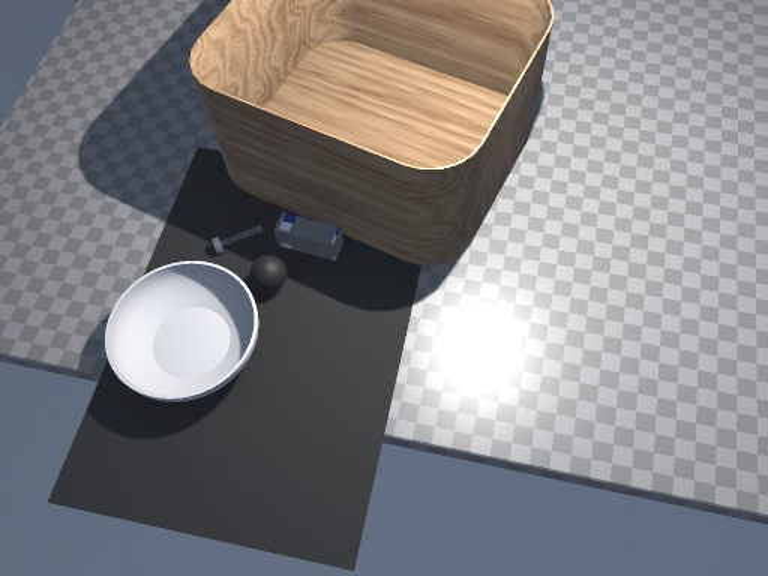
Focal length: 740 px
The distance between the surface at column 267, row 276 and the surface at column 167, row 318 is 13.0 centimeters.
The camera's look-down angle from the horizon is 61°.
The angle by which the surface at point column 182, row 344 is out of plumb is 90°.
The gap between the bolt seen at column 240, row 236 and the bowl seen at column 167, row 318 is 4.2 centimeters.
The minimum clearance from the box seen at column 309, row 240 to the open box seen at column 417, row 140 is 1.1 centimeters.
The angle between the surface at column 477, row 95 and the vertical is 89°.
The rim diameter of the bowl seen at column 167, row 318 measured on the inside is 16.0 centimeters.
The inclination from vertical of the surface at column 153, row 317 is 63°.
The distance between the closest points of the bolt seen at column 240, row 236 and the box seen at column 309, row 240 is 2.3 centimeters.
